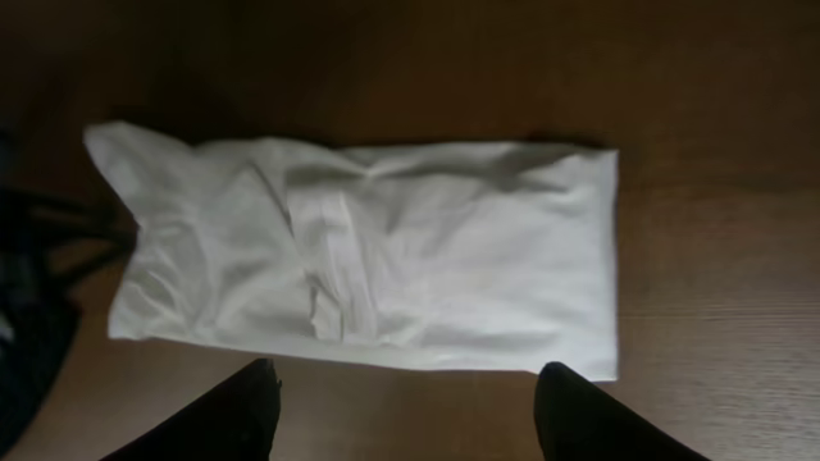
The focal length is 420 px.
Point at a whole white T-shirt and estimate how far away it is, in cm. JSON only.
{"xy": [365, 261], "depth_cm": 33.2}
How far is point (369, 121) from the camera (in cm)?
32.4
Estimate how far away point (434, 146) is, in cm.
30.8
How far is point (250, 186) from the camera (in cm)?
36.2
